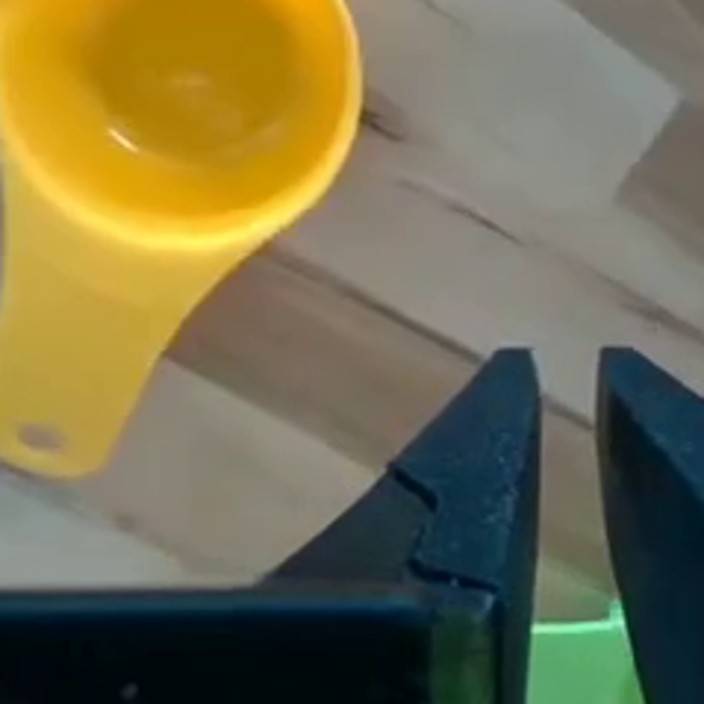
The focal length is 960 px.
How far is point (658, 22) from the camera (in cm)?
24.5
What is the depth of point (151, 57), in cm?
21.5
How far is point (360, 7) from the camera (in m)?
0.23
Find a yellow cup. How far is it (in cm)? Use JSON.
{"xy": [157, 19], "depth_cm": 21.0}
